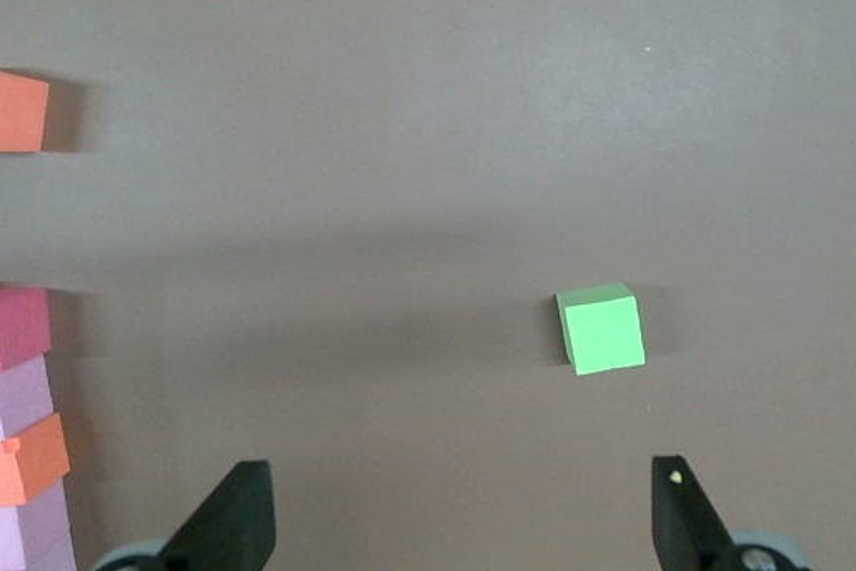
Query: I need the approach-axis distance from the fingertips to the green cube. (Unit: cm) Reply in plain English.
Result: 36.5 centimetres forward.
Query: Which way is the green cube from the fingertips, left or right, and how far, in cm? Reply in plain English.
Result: Looks like 9.2 centimetres right.
